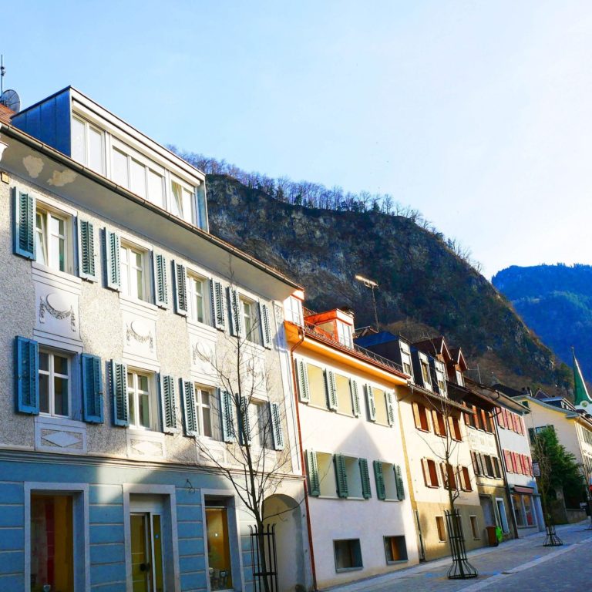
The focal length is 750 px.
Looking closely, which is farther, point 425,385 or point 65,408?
point 425,385

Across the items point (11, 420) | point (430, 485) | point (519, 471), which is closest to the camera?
point (11, 420)

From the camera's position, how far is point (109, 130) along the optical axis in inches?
703

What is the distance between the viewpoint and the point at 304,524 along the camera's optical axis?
21.0 meters

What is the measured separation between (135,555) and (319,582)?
758 cm

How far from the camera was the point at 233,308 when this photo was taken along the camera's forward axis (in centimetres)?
2039

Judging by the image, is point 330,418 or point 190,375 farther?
point 330,418

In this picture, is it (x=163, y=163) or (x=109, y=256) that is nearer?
(x=109, y=256)

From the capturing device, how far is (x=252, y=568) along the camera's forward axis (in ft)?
58.9

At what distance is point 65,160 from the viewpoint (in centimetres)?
1473

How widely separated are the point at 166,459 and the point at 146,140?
8.09m

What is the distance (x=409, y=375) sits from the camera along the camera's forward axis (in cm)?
3297

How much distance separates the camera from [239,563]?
17.6 metres

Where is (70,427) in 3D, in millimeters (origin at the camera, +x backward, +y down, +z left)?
(-13805, 2434, 4176)

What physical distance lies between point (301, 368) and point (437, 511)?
1185 centimetres

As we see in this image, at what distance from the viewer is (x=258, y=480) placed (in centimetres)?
1886

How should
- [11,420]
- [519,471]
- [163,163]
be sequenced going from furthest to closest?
[519,471] > [163,163] > [11,420]

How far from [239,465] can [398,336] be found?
17.1m

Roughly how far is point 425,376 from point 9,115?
22712 mm

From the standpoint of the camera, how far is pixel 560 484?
187ft

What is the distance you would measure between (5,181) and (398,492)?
19.1 meters

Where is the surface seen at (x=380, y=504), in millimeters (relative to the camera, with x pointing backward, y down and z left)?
(-26156, 7316, -2962)

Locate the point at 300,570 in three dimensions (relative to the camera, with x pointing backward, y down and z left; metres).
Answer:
(-20.42, 7.53, -0.12)
